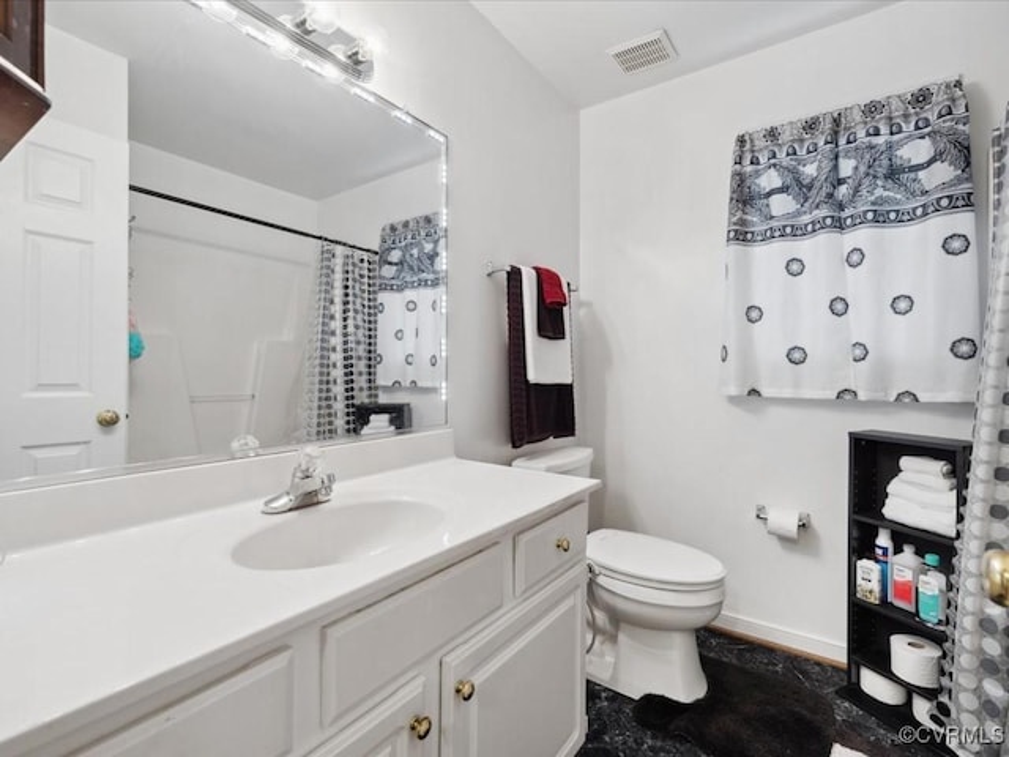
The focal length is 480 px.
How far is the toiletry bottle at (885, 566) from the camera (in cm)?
156.9
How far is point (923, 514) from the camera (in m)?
1.473
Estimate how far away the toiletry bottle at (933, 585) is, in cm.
145.3
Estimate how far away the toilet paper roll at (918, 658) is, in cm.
144.7
